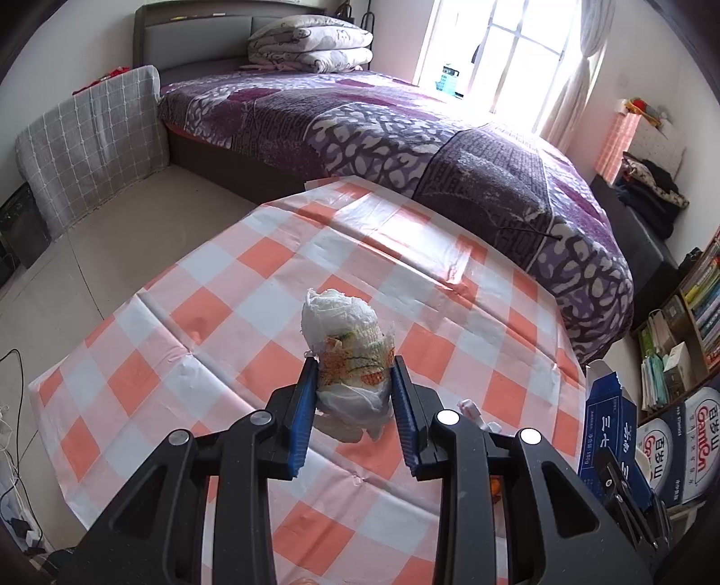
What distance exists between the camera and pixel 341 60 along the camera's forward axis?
1169mm

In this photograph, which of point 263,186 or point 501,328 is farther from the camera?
point 263,186

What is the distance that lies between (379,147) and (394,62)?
2251mm

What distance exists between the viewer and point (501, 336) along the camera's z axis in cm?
31.5

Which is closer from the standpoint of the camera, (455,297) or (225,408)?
(225,408)

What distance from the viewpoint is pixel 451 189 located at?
0.460 meters

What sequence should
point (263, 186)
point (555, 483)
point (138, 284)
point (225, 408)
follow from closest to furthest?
point (555, 483), point (225, 408), point (138, 284), point (263, 186)

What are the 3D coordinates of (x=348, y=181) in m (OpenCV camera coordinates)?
(-0.012, -0.222, 0.497)

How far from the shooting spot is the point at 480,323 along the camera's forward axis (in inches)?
12.62

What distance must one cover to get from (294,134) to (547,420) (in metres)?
0.717

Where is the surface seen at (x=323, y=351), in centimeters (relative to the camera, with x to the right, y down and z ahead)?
(-1.3, 2.1, 11.0)

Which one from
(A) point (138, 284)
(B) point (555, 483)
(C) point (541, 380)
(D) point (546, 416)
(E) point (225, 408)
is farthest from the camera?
(A) point (138, 284)

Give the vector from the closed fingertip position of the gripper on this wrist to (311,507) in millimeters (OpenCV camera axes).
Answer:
(-35, 137, 47)

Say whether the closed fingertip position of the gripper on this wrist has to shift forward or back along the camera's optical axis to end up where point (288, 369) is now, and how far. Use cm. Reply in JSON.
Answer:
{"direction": "forward", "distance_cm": 12.3}

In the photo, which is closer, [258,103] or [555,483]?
[555,483]

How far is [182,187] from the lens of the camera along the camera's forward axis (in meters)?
0.852

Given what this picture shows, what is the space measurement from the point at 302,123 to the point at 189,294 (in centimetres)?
47.7

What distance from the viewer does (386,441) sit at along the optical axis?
8.85 inches

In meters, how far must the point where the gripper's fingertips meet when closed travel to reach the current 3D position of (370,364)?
0.024

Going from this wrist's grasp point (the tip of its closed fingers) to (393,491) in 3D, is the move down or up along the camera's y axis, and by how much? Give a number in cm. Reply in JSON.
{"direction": "down", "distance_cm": 13.2}

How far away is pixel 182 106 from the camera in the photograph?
679 mm

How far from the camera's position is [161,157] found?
876mm

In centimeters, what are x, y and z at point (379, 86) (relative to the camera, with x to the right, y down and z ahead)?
(11.4, -98.7, 101.5)

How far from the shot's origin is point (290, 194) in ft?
2.205

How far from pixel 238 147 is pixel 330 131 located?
0.314m

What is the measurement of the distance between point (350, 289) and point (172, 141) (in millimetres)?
1151

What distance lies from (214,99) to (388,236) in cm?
78.7
